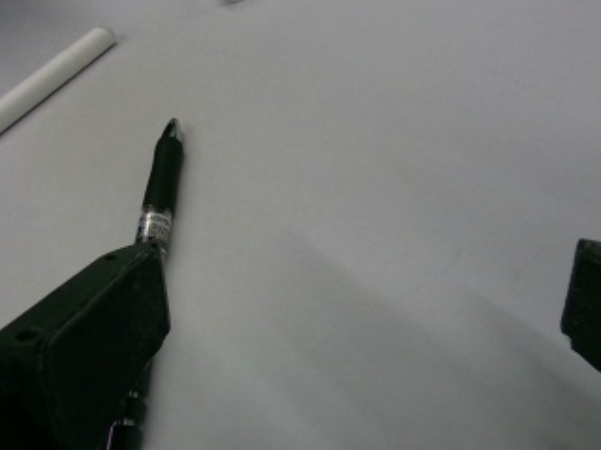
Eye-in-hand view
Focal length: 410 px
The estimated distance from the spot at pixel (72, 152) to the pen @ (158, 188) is 7.4 cm.
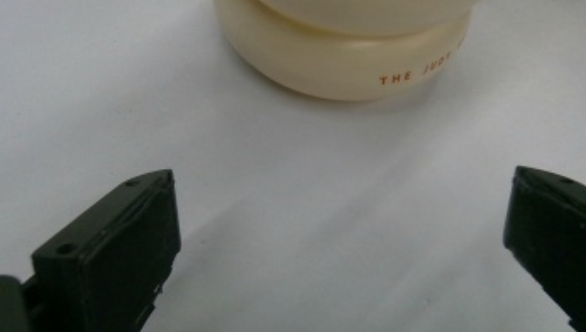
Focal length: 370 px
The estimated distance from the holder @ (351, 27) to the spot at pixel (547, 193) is 6.6 cm.
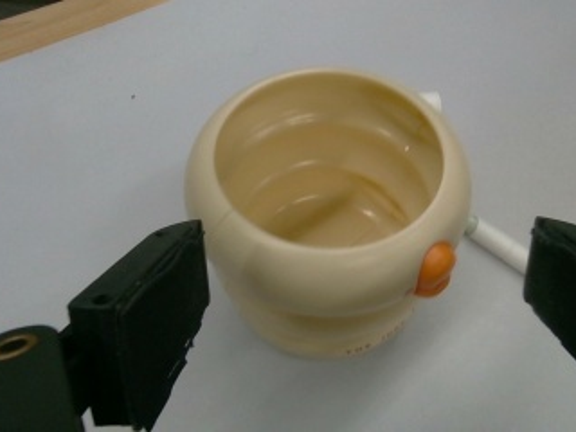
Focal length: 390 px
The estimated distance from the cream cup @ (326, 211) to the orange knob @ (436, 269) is 8.7 cm.
